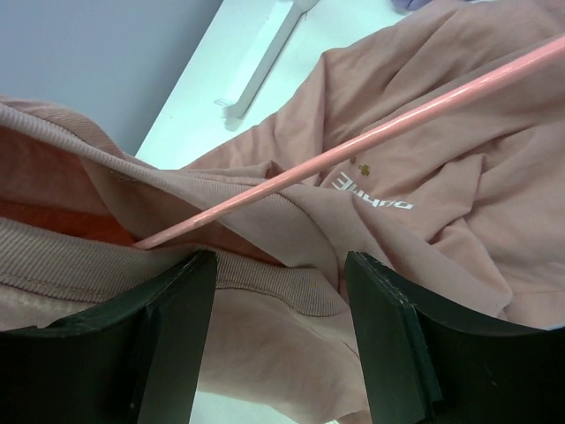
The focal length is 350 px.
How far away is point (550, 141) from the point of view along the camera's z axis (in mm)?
223

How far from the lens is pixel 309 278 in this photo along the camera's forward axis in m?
0.16

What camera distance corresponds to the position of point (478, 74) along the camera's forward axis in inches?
9.84

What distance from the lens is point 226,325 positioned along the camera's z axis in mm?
155

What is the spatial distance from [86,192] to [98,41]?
467 millimetres

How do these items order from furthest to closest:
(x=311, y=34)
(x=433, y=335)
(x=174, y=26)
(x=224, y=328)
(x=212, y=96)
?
(x=174, y=26) → (x=212, y=96) → (x=311, y=34) → (x=224, y=328) → (x=433, y=335)

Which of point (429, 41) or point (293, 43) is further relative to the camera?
point (293, 43)

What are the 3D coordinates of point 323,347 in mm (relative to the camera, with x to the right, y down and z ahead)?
(24, 76, 192)

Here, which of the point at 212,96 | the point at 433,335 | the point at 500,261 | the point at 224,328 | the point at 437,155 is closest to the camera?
the point at 433,335

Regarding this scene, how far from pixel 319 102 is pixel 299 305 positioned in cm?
19.2

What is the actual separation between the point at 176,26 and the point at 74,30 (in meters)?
0.15

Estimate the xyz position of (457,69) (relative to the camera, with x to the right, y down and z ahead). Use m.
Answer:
(0.135, -0.107, 0.261)

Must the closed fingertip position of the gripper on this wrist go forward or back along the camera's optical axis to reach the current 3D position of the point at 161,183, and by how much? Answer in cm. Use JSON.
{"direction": "back", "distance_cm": 3.9}

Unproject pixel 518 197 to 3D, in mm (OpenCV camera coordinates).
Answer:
(157, -9, 225)

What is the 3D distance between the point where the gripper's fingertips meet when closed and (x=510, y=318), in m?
0.14

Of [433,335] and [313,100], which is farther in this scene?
[313,100]

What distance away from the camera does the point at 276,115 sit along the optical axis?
0.31 metres

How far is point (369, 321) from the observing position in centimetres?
11.2

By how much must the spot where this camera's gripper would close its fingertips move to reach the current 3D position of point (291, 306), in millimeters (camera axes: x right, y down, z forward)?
(6, 23, 9)

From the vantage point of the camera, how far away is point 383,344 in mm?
97

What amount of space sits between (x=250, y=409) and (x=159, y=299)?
0.26m

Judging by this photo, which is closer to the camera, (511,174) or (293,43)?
(511,174)

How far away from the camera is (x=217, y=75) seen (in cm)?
48.6

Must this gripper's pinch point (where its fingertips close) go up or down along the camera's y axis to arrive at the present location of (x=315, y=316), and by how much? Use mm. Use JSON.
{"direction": "down", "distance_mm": 28}

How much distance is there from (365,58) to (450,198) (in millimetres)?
142

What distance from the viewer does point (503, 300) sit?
190 mm

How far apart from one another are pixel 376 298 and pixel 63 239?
0.310 ft
